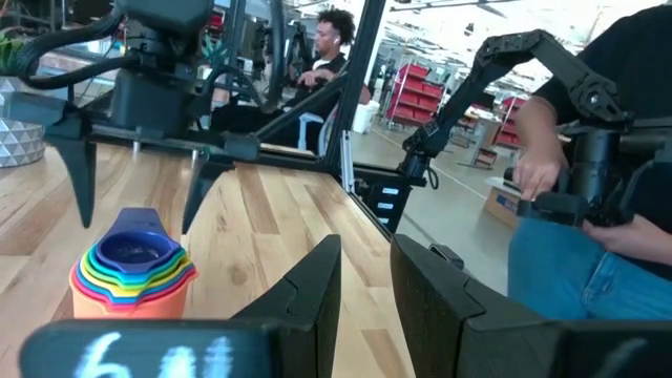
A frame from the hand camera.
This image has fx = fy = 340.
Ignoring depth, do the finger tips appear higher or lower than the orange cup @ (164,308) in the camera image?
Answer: The finger tips are higher in the camera image.
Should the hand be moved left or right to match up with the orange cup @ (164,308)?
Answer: Left.
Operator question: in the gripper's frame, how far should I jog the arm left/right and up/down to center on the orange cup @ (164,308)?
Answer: It's 5.7 inches left and 4.6 inches down.
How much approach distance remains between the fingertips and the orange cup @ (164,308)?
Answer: Still 4.6 inches.
